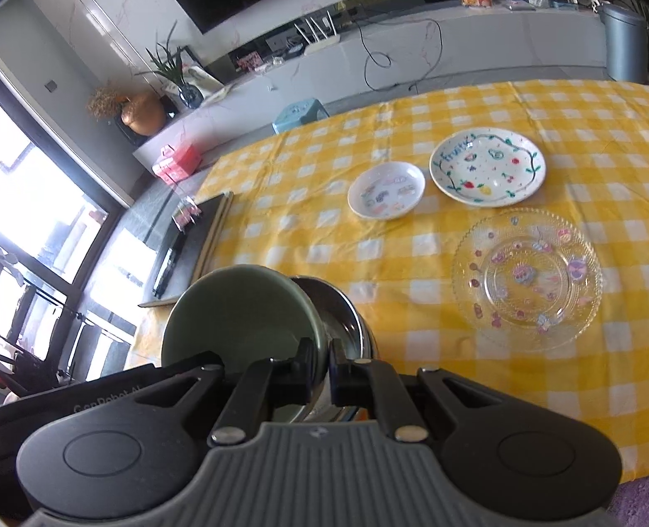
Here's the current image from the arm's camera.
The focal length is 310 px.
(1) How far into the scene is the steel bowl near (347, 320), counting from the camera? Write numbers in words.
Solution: Eighteen centimetres.
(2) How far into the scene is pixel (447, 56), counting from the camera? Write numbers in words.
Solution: One hundred twelve centimetres.
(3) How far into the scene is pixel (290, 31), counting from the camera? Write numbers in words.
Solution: One hundred thirty-four centimetres.
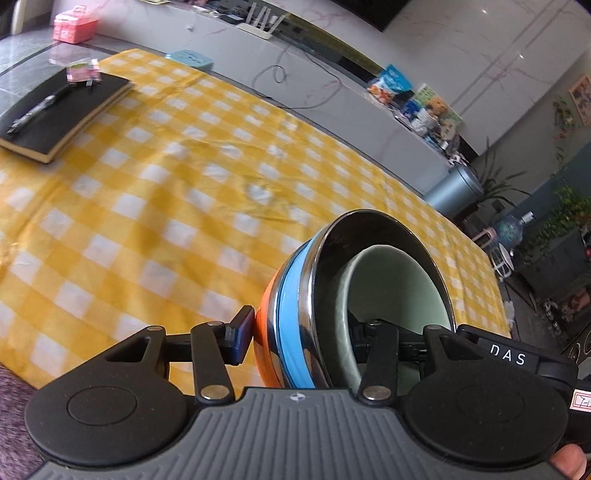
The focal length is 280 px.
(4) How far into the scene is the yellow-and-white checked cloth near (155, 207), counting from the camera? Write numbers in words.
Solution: Twenty-six centimetres.
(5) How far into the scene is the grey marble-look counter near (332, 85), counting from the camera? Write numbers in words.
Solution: One hundred twenty-nine centimetres.
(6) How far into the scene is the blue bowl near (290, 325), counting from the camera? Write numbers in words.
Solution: Ten centimetres.
